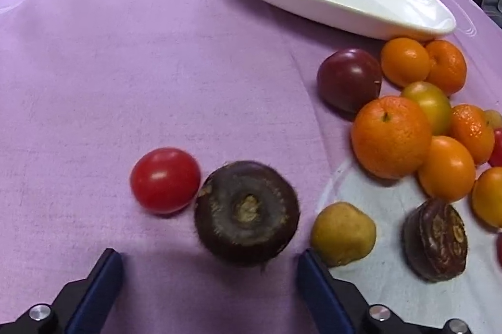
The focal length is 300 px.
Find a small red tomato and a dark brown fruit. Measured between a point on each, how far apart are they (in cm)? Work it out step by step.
Small red tomato: pixel (166, 176), depth ≈ 11.5 cm
Dark brown fruit: pixel (246, 208), depth ≈ 11.3 cm
Offset in the image plane ≈ 3.4 cm
Depth offset = 11.5 - 11.3 = 0.2 cm
Straight-line distance = √(offset in the image plane² + depth offset²) = √(3.4² + 0.2²) = 3.4 cm
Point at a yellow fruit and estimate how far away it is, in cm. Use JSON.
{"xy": [343, 236], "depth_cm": 10.4}
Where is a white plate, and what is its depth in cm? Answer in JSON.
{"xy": [372, 0], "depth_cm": 24.6}
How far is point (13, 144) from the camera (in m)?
0.15
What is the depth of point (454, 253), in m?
0.10
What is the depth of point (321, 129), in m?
0.15
